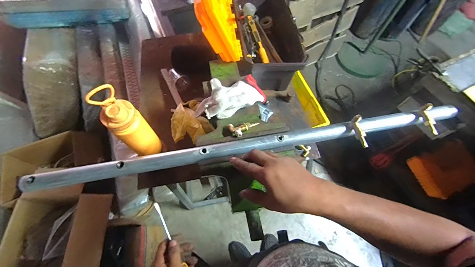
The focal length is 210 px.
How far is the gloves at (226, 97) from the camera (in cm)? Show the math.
Opposite edges: (197, 107), (266, 100)
Actual span ~ 18.1 cm
Apparent span = sqrt((266 - 197)**2 + (107 - 100)**2) = 69 px
Depth = focal length * actual span / apparent span = 210 * 18.1 / 69 = 55.1 cm
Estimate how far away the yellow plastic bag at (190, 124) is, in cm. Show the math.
Opposite edges: (176, 107), (196, 141)
Actual span ~ 12.5 cm
Apparent span = sqrt((196 - 176)**2 + (141 - 107)**2) = 39 px
Depth = focal length * actual span / apparent span = 210 * 12.5 / 39 = 67.3 cm
